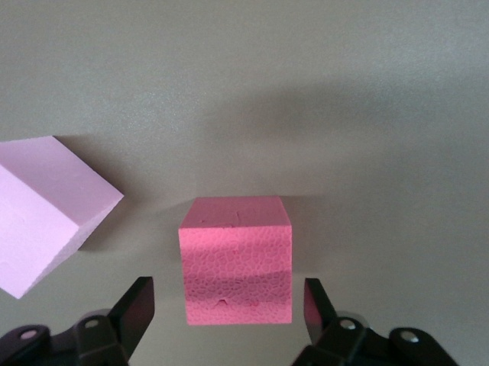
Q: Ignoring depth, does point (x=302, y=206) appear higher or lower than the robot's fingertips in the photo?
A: higher
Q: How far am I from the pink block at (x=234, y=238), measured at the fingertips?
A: 36 mm
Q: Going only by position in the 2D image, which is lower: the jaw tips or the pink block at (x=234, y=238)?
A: the jaw tips
